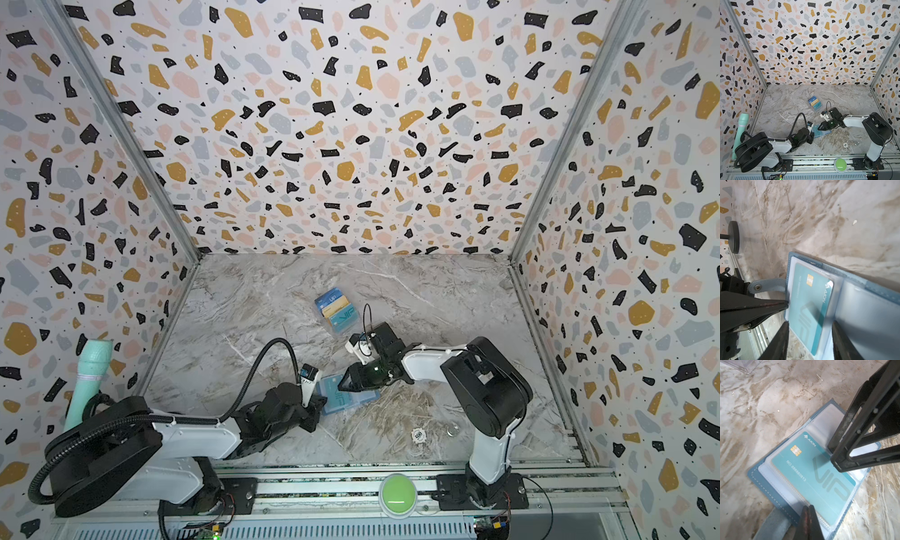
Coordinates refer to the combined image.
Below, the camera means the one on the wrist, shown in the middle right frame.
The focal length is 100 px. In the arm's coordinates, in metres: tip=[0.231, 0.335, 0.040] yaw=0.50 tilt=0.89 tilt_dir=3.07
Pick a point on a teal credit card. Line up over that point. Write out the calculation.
Teal credit card: pixel (809, 298)
Spot straight below the gripper: (817, 321)
Gap right in the picture ≈ -0.011 m
Gap up in the picture ≈ 0.020 m
Picture right, in the arm's axes = (cos(yaw), sin(yaw)) = (cos(0.50), sin(0.50)) = (0.878, 0.479)
Picture up, in the arm's axes = (-sin(yaw), cos(yaw)) = (-0.479, 0.878)
Move = gap right × picture right + gap up × picture up = -0.011 × (0.878, 0.479) + 0.020 × (-0.479, 0.878) = (-0.019, 0.012) m
New position = tip + move = (0.231, 0.335) + (-0.019, 0.012) = (0.212, 0.347) m
Length of the move = √((-0.019)² + 0.012²) = 0.022 m
Lined up to begin with (within 0.02 m)? 0.022 ≥ 0.02, so no
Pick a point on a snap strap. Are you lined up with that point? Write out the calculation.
Snap strap: pixel (765, 287)
Spot straight below the gripper: (817, 321)
Gap right in the picture ≈ -0.080 m
Gap up in the picture ≈ 0.025 m
Picture right, in the arm's axes = (cos(yaw), sin(yaw)) = (cos(0.50), sin(0.50)) = (0.878, 0.479)
Picture up, in the arm's axes = (-sin(yaw), cos(yaw)) = (-0.479, 0.878)
Move = gap right × picture right + gap up × picture up = -0.080 × (0.878, 0.479) + 0.025 × (-0.479, 0.878) = (-0.082, -0.016) m
New position = tip + move = (0.231, 0.335) + (-0.082, -0.016) = (0.149, 0.319) m
Length of the move = √((-0.082)² + (-0.016)²) = 0.084 m
Lined up (within 0.02 m)? 0.084 ≥ 0.02, so no
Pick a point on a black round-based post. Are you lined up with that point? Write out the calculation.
Black round-based post: pixel (734, 237)
Spot straight below the gripper: (817, 321)
Gap right in the picture ≈ -0.362 m
Gap up in the picture ≈ 0.147 m
Picture right, in the arm's axes = (cos(yaw), sin(yaw)) = (cos(0.50), sin(0.50)) = (0.878, 0.479)
Picture up, in the arm's axes = (-sin(yaw), cos(yaw)) = (-0.479, 0.878)
Move = gap right × picture right + gap up × picture up = -0.362 × (0.878, 0.479) + 0.147 × (-0.479, 0.878) = (-0.388, -0.044) m
New position = tip + move = (0.231, 0.335) + (-0.388, -0.044) = (-0.157, 0.291) m
Length of the move = √((-0.388)² + (-0.044)²) = 0.390 m
Lined up (within 0.02 m)? 0.390 ≥ 0.02, so no
